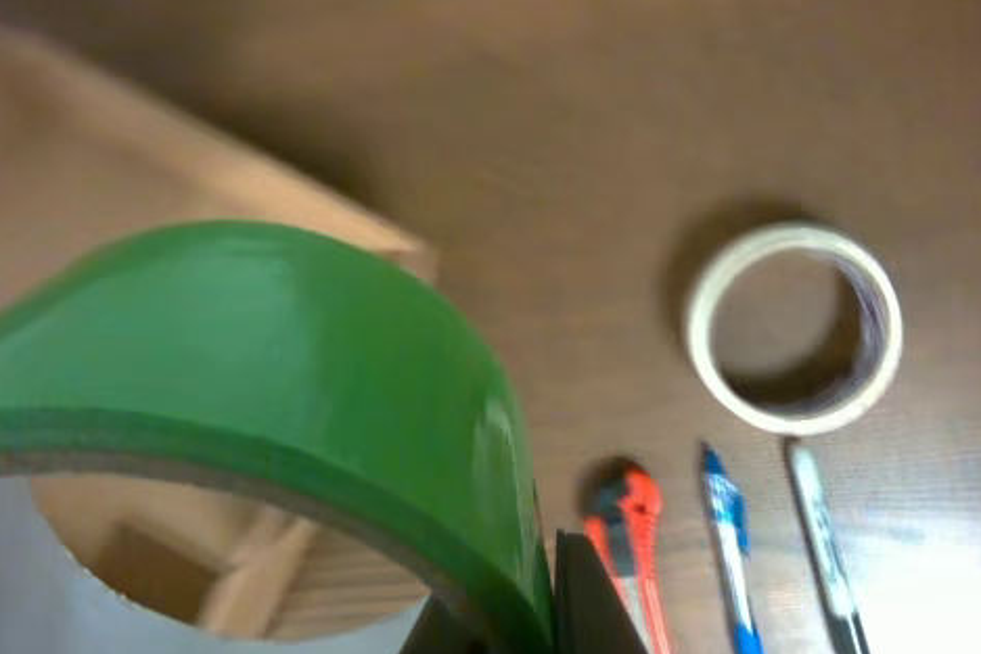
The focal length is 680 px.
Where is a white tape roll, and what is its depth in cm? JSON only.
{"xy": [818, 414], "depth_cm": 30.3}
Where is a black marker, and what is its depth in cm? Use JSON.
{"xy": [837, 598], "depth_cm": 32.5}
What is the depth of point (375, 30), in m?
0.326
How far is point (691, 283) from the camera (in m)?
0.325
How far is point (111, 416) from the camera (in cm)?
5.9
